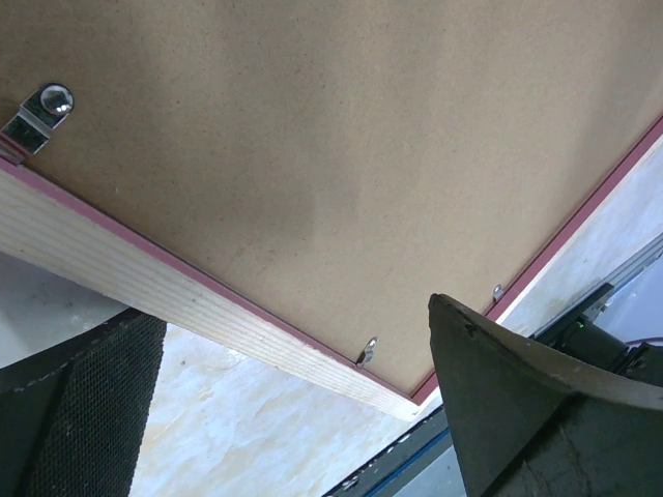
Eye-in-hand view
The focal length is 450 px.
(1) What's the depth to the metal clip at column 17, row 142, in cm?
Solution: approximately 9.5cm
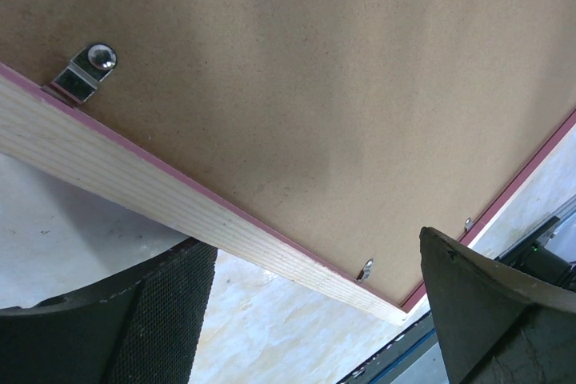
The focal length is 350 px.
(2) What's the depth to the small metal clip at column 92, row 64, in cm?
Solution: approximately 8.9cm
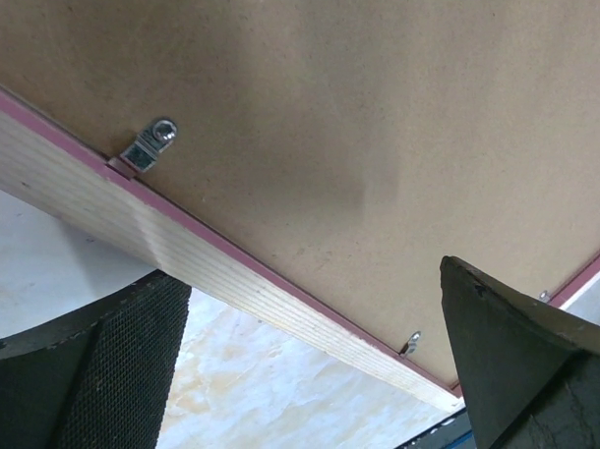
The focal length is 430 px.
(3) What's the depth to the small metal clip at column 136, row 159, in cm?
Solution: approximately 11.2cm
